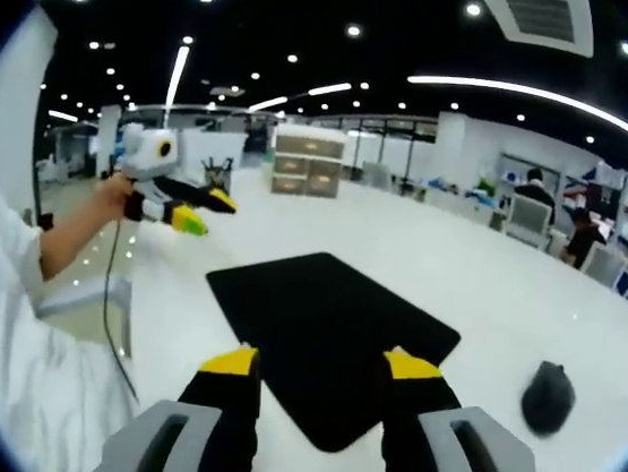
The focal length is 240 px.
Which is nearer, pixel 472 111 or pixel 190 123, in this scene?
pixel 472 111

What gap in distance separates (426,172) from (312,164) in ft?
17.658

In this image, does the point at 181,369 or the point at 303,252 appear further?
the point at 303,252

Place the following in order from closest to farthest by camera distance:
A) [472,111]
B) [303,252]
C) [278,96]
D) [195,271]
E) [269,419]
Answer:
[269,419]
[195,271]
[303,252]
[472,111]
[278,96]

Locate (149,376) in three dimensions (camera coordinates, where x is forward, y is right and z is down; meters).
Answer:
(0.132, -0.132, 0.109)

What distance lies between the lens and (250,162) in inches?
242.51

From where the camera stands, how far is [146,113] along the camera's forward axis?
4.899 meters

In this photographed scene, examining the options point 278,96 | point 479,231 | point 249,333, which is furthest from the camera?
point 278,96

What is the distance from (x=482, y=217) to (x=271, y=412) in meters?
2.853

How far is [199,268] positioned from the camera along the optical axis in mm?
303

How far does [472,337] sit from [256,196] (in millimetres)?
701

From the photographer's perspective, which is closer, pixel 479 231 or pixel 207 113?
pixel 479 231

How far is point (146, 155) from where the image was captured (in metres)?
0.255

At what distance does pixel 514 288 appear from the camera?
343 millimetres

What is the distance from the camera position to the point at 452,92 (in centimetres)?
374.3

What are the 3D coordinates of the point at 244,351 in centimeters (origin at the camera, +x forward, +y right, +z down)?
(9.9, -3.2, 5.3)

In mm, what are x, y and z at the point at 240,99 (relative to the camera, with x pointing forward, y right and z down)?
(5404, -1974, -3624)

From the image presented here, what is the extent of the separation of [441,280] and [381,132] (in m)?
6.029

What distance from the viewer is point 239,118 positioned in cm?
573.2

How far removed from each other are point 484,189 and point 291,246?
318.7 centimetres

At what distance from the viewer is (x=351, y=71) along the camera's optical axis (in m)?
3.934

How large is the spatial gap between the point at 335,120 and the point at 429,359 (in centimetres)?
637.9

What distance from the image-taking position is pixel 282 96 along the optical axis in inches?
208.37
